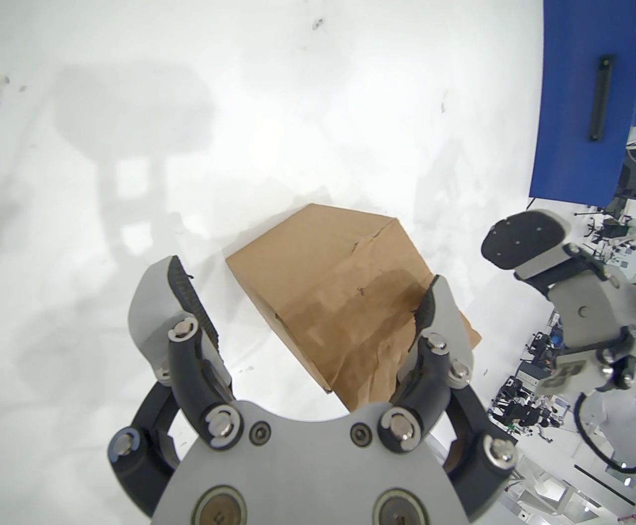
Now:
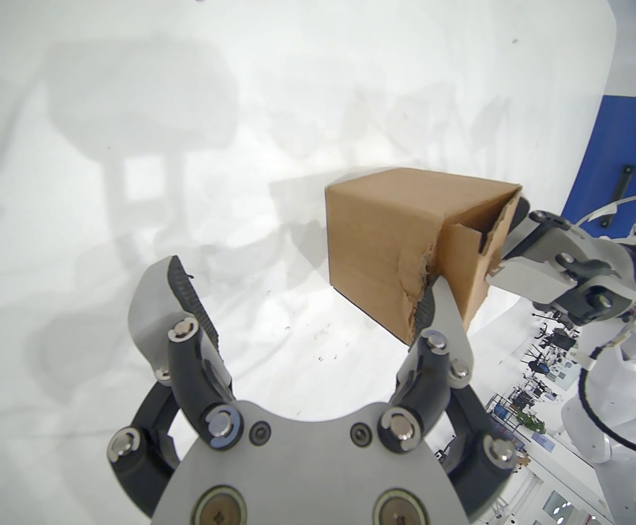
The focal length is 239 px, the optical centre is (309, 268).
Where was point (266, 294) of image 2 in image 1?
hidden
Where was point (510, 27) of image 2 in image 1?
[296, 12]
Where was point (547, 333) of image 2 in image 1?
[597, 227]
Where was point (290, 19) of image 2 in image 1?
out of view
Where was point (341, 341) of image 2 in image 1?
hidden
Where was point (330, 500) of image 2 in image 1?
on the gripper
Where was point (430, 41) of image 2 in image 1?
[154, 143]
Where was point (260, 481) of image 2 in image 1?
on the gripper
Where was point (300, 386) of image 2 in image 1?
hidden
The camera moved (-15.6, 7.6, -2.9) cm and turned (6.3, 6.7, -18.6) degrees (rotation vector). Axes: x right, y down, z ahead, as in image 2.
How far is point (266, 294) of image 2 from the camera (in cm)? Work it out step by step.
Match in image 1: hidden, so can't triangulate
Estimated depth ≈ 16.6 cm
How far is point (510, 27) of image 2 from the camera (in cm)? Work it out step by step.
Match in image 1: (296, 12)
Lens distortion: too large to triangulate
Estimated depth ≈ 18.4 cm
